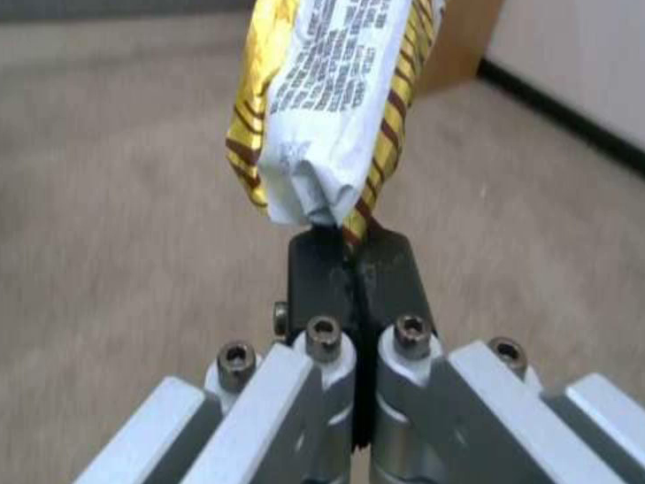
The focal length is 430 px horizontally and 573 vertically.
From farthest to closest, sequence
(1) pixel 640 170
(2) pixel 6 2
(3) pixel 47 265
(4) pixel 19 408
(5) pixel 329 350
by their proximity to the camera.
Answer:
1. (1) pixel 640 170
2. (2) pixel 6 2
3. (3) pixel 47 265
4. (4) pixel 19 408
5. (5) pixel 329 350

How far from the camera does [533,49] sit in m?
1.110

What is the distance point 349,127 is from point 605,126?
116.1 centimetres

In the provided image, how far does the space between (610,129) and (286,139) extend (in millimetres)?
1171

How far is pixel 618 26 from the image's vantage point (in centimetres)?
98.5

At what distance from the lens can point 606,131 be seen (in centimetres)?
104.8

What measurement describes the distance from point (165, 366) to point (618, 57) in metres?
1.089

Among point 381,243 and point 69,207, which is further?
point 69,207

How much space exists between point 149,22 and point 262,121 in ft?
2.969

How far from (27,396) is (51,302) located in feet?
0.282

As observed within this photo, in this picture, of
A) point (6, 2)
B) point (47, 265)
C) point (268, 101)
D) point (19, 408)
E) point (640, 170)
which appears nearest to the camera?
point (268, 101)

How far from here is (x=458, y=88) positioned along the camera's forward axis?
1.119 m

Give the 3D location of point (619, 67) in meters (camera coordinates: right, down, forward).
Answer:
(0.675, -0.299, 1.001)

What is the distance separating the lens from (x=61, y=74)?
2.224ft

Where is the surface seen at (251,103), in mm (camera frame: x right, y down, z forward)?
(-20, -30, 122)

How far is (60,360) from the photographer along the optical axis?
0.387 meters

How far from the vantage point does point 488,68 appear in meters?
1.195

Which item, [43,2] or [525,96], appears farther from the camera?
[525,96]

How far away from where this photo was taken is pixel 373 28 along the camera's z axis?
4.75 inches

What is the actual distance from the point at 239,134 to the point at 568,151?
1067mm

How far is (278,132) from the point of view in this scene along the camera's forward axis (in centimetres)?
11.6

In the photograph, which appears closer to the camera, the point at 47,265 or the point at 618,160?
the point at 47,265

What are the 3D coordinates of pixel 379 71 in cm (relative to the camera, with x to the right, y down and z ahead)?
(1.5, -3.5, 11.9)
